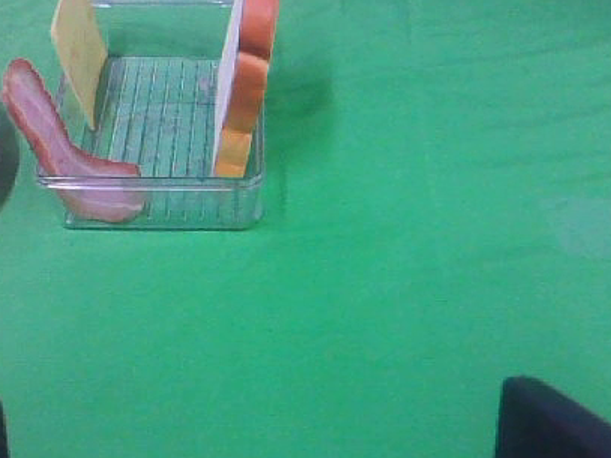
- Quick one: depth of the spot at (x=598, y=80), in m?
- The camera is 0.576 m from the spot at (x=598, y=80).
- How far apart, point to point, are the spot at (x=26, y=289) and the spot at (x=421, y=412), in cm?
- I get 23.0 cm.
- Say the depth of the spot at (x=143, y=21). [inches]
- 22.1 in from the camera.
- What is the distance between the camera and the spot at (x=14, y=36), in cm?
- Close to 57.8 cm.
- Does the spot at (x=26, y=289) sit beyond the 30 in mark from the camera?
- No.
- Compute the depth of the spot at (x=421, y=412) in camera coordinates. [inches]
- 15.3 in from the camera.
